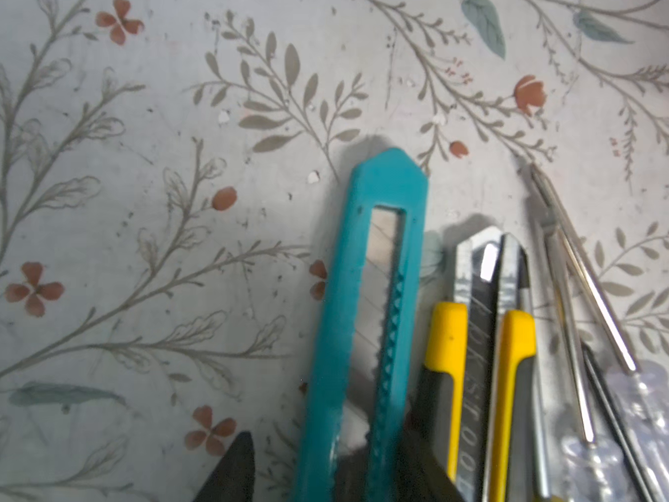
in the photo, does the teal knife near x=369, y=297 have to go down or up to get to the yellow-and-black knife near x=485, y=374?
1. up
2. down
2
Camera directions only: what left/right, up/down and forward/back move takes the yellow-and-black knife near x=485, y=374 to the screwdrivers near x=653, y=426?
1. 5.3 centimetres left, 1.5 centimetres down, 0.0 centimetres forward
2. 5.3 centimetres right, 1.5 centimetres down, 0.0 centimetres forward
2
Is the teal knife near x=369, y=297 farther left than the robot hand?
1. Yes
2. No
2
